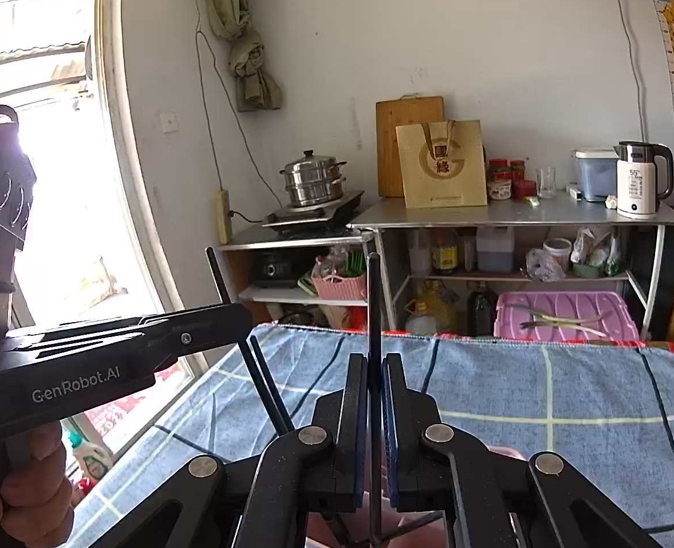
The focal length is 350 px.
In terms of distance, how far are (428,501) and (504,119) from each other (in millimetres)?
1510

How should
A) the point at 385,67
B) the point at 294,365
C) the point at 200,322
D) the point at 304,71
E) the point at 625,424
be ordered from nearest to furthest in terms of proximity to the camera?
the point at 200,322, the point at 625,424, the point at 294,365, the point at 385,67, the point at 304,71

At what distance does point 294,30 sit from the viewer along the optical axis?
1.438m

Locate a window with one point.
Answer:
(30, 121)

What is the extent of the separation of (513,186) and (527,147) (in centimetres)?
19.8

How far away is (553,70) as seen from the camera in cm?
104.8

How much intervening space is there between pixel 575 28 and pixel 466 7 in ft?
1.535

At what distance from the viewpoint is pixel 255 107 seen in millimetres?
1617

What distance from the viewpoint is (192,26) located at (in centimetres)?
120.4

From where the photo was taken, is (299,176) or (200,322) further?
(299,176)

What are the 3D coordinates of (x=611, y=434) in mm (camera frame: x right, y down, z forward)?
(307, 184, 278)

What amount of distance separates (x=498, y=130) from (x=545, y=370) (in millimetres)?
1191

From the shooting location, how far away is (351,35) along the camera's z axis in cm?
135.5

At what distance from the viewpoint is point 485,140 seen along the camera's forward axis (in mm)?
1306

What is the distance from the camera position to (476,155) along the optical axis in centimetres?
112.6

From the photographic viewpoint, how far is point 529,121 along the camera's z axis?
1.187m

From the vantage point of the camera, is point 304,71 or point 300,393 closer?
point 300,393

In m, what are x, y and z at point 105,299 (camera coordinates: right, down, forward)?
(-2.702, 0.284, 3.443)
